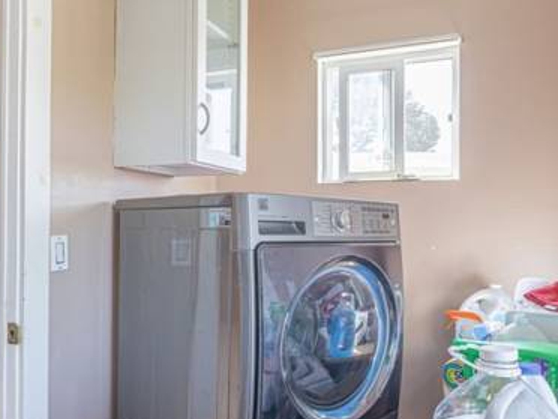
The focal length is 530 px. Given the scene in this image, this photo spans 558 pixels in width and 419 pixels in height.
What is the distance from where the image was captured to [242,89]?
212 centimetres

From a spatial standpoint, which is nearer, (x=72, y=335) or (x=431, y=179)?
(x=72, y=335)

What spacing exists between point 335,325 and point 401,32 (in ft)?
4.62

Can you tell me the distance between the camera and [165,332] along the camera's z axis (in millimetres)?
1591

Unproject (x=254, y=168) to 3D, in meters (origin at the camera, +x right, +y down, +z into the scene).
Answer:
(-0.12, -0.19, 2.59)

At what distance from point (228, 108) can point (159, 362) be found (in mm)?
989

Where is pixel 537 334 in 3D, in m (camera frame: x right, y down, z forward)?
(0.70, 0.34, 1.41)

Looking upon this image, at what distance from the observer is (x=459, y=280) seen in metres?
2.22

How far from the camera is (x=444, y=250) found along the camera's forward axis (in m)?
2.25

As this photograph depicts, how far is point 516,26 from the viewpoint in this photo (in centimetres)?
219

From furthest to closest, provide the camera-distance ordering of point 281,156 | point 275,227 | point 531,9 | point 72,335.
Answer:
point 281,156 > point 531,9 > point 72,335 > point 275,227

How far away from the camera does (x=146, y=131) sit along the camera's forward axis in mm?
1855

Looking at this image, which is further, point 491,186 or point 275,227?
point 491,186

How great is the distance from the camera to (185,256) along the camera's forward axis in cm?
153

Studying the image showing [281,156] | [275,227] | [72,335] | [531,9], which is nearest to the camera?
[275,227]

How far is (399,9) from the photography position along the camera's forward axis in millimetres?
2358

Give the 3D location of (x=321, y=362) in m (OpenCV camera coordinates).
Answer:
(0.13, 0.45, 1.53)

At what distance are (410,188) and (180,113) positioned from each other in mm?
1080

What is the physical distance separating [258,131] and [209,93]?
704 millimetres

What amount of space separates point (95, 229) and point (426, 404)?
1.55m

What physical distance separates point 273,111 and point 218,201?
4.11 feet

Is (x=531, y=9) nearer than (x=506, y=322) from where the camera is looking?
No

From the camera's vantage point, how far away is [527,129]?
2154 mm
